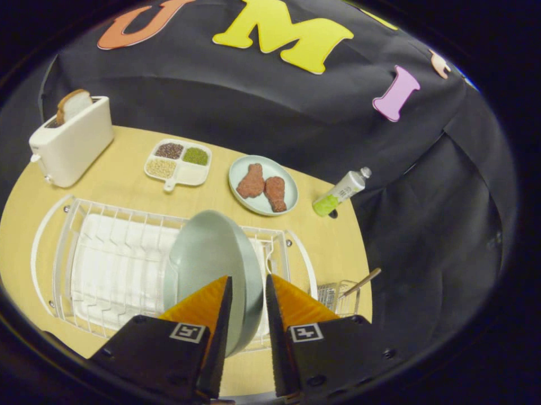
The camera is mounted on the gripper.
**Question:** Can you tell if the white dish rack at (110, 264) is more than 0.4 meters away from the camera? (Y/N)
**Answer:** N

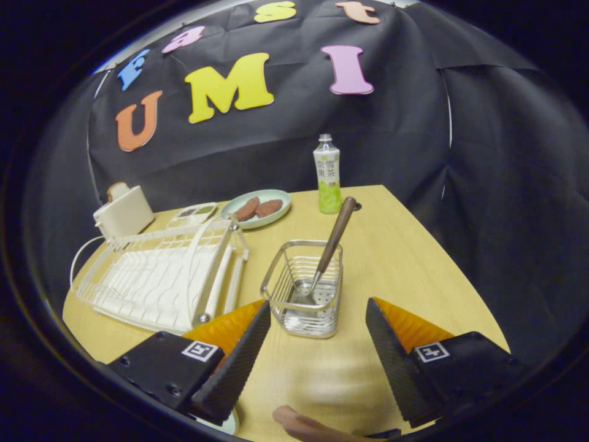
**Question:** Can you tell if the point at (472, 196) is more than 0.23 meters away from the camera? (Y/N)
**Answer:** Y

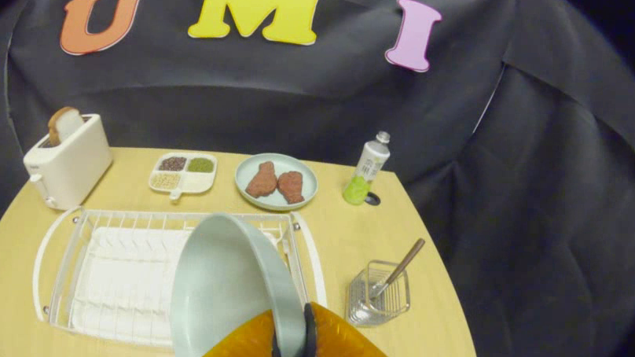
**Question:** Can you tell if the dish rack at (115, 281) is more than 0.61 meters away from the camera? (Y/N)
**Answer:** N

